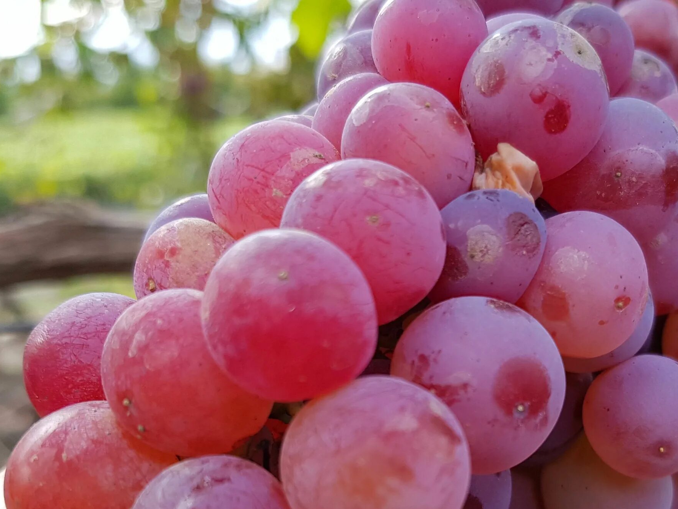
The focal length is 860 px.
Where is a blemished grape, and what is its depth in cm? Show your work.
Pixel: (376, 469)
Opposite edges: (279, 462), (470, 476)
Size in pixels = sqrt((470 - 279)**2 + (476 - 462)**2) = 192 px
Real size ~ 2.3 cm
Distance = focal length * real size / size in pixels = 860 * 2.3 / 192 = 10.3 cm
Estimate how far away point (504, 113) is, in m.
0.13
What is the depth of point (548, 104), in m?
0.13
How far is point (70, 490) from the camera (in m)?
0.12
